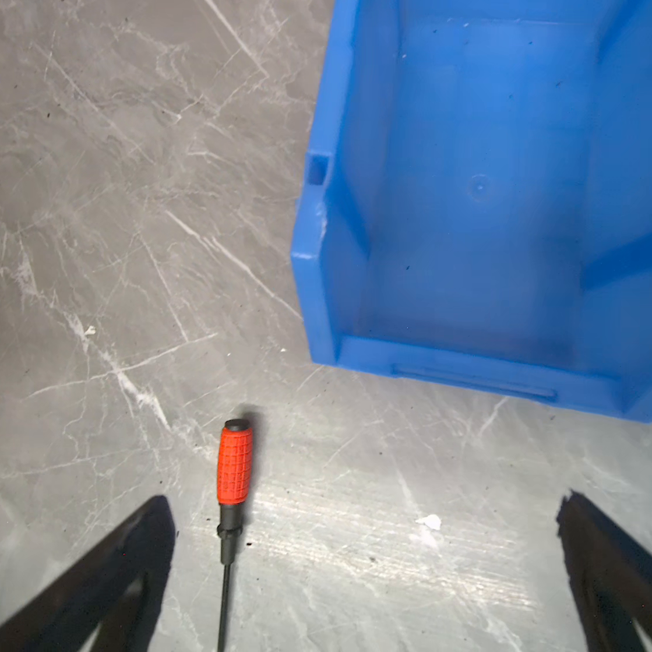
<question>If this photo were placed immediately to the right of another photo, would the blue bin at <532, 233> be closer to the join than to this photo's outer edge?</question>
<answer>no</answer>
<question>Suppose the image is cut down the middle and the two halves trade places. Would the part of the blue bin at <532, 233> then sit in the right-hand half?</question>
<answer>no</answer>
